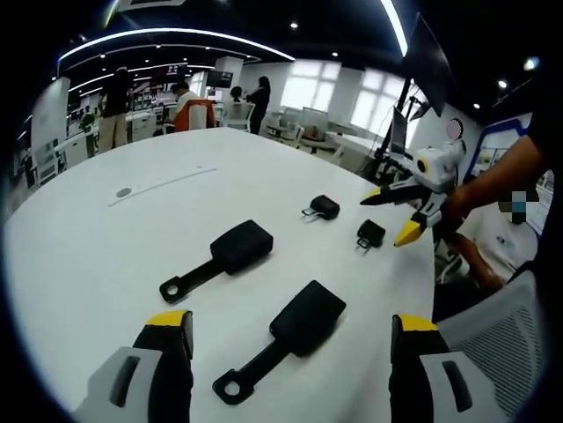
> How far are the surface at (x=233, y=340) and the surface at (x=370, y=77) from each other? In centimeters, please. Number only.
524
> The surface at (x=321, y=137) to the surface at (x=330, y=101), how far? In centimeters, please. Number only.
223
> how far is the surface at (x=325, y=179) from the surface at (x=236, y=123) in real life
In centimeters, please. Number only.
290
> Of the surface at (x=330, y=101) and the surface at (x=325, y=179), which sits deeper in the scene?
surface at (x=330, y=101)
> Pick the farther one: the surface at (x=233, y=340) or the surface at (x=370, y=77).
surface at (x=370, y=77)
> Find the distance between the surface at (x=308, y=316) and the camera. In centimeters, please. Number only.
16
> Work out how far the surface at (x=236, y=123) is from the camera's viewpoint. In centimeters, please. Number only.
274
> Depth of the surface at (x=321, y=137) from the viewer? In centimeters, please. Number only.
278
